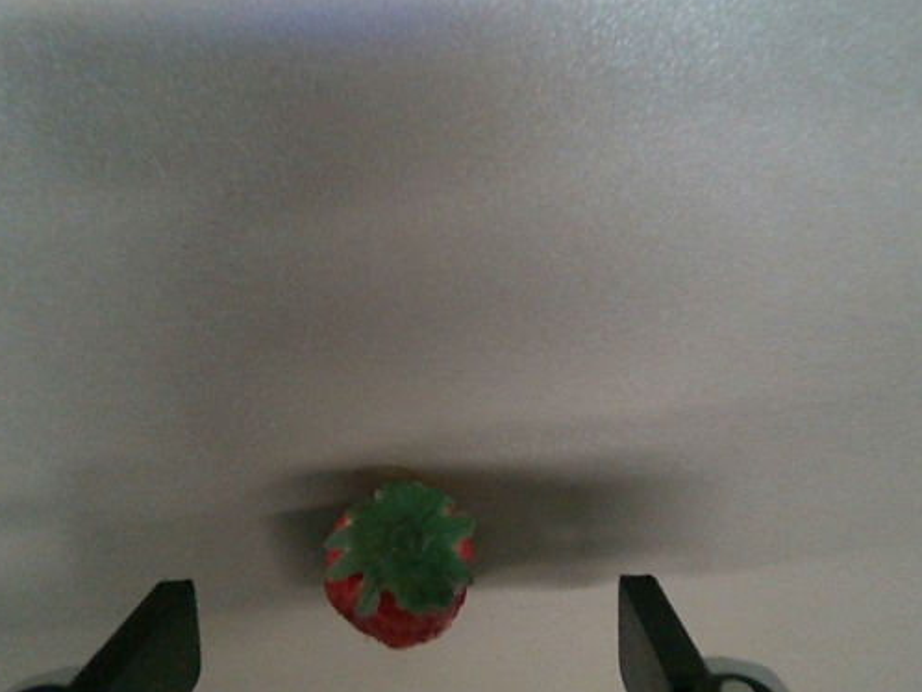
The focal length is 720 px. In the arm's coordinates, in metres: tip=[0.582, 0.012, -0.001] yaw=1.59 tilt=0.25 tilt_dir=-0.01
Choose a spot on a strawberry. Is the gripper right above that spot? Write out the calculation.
Strawberry: at (400, 548)
Where the gripper would land: (409, 589)
Offset right in the image ~ 0.000 m
Offset up in the image ~ 0.023 m
Image right, in the arm's axes = (cos(yaw), sin(yaw)) = (cos(1.59), sin(1.59)) = (-0.019, 1.000)
Image up, in the arm's axes = (-sin(yaw), cos(yaw)) = (-1.000, -0.019)
Move = offset right * image right + offset up * image up = 0.000 * (-0.019, 1.000) + 0.023 * (-1.000, -0.019) = (-0.023, 0.000) m
Goal = tip + move = (0.582, 0.012) + (-0.023, 0.000) = (0.559, 0.012) m
Distance to move = sqrt((-0.023)**2 + 0.000**2) = 0.023 m
Lined up (within 0.02 m)? 0.023 >= 0.02, so no
